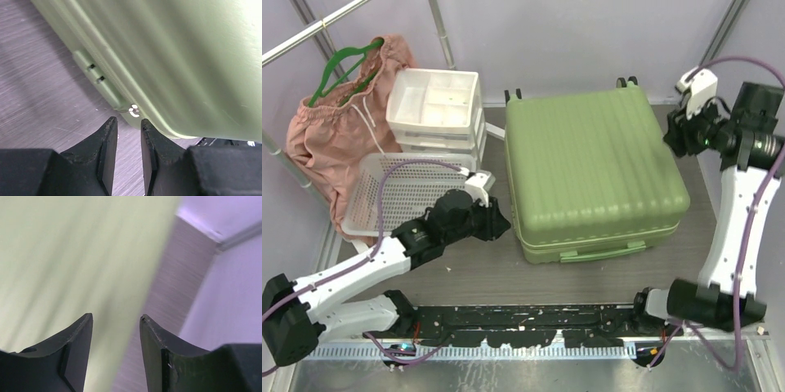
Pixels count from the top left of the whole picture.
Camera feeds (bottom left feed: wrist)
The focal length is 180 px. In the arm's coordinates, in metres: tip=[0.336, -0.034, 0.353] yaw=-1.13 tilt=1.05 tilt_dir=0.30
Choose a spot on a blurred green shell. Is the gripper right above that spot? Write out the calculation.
Blurred green shell: pixel (41, 265)
Where the gripper would land: (99, 320)
Error right in the image ≈ -0.079 m
Error up in the image ≈ 0.070 m
Image right, in the arm's axes = (cos(yaw), sin(yaw)) = (cos(-1.13), sin(-1.13)) = (0.427, -0.904)
Image up, in the arm's axes = (-sin(yaw), cos(yaw)) = (0.904, 0.427)
Move = error right · image right + error up · image up = -0.079 · (0.427, -0.904) + 0.070 · (0.904, 0.427) = (0.030, 0.101) m
New position = tip + move = (0.336, -0.034) + (0.030, 0.101) = (0.366, 0.067) m
Distance to move = √(0.030² + 0.101²) = 0.105 m
Lined up (within 0.02 m)? 0.105 ≥ 0.02, so no
